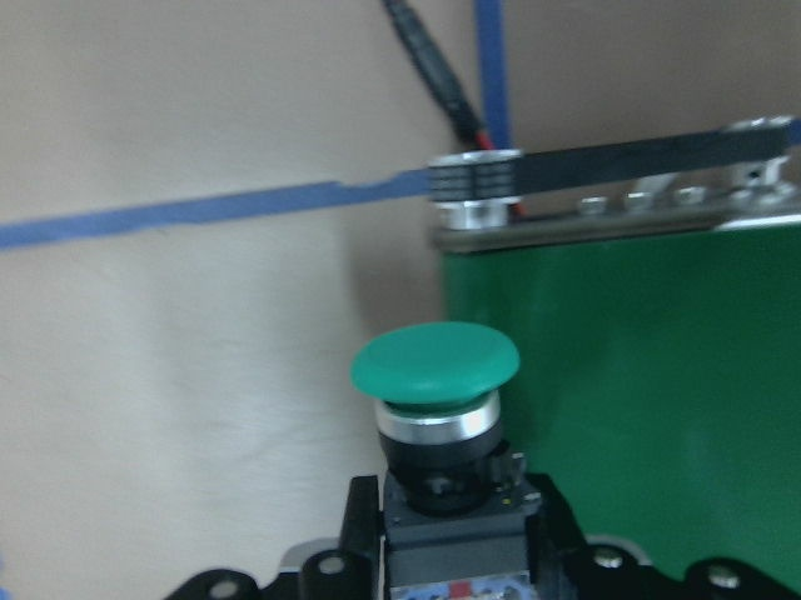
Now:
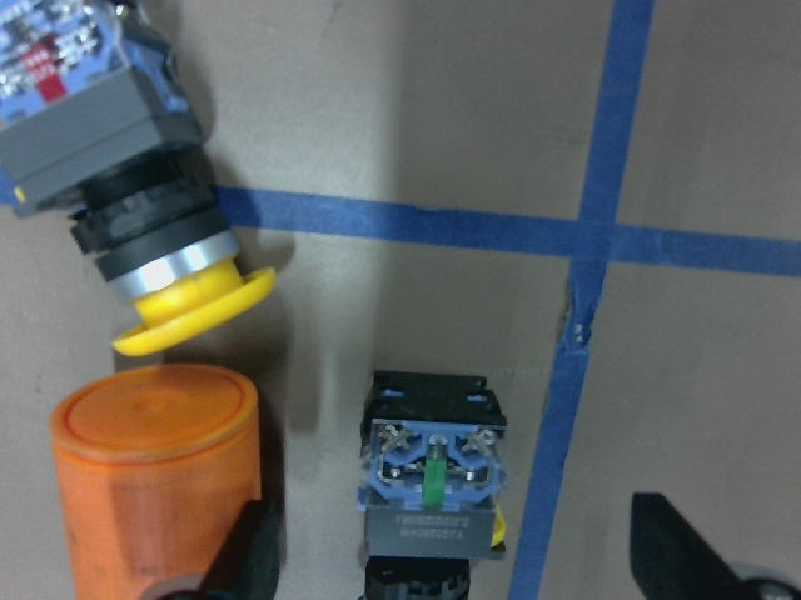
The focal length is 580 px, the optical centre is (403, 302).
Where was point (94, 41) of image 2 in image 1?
out of view
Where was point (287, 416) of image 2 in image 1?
out of view
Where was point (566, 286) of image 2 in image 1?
out of view
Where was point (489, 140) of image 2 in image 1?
out of view
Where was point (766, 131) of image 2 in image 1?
out of view
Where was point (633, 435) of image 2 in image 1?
out of view
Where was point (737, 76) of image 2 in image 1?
out of view
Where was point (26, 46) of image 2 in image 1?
out of view
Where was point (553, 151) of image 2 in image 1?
out of view
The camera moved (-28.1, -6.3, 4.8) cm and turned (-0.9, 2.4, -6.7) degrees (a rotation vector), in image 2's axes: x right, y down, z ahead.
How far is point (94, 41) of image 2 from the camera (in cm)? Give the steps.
Match in image 1: out of view, so can't triangulate
Depth by eye ≈ 11.3 cm
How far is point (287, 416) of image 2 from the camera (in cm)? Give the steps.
Match in image 1: out of view, so can't triangulate
Depth by eye ≈ 16.7 cm
